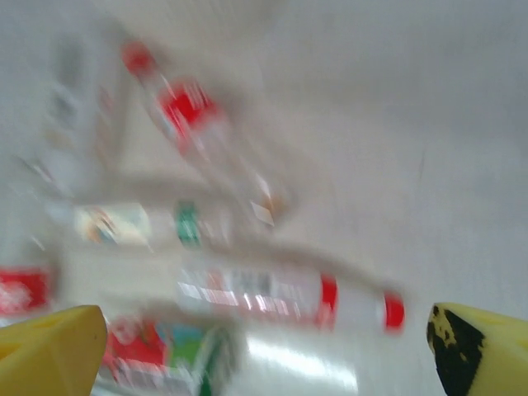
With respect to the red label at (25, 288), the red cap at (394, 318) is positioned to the right in the frame.
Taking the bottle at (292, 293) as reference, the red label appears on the left side in the photo.
